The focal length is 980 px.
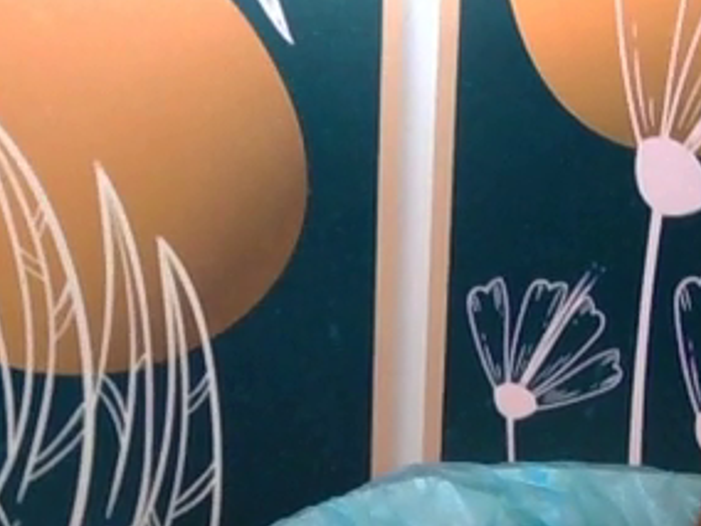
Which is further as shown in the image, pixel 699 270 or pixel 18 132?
pixel 699 270

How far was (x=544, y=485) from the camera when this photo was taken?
1.326 feet

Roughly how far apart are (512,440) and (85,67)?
32.5cm

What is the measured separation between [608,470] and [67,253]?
0.29m

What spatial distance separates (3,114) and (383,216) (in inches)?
8.16

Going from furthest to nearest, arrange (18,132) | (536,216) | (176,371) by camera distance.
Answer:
(536,216) → (176,371) → (18,132)

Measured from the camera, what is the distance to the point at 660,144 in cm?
59.4

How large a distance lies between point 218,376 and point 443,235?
0.493ft

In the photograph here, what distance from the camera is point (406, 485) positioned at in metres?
0.39

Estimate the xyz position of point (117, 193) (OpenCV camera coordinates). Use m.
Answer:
(-0.122, -0.035, 0.514)

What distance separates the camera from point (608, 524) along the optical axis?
39.7cm

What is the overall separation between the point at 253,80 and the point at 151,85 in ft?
0.17

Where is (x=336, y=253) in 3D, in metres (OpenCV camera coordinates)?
(-0.008, -0.005, 0.550)

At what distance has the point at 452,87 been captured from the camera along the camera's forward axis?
55.5 cm

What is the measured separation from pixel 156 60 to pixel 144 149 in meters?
0.04

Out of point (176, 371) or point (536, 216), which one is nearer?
point (176, 371)

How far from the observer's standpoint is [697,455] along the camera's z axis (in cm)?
63.4

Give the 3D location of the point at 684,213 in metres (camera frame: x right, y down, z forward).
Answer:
(0.200, -0.028, 0.605)

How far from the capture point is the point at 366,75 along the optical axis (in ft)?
1.78

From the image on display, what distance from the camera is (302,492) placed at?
0.56 meters

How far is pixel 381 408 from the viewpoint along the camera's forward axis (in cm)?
57.0

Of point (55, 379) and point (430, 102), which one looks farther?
point (430, 102)

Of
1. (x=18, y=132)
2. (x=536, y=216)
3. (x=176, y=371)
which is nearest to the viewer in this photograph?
(x=18, y=132)
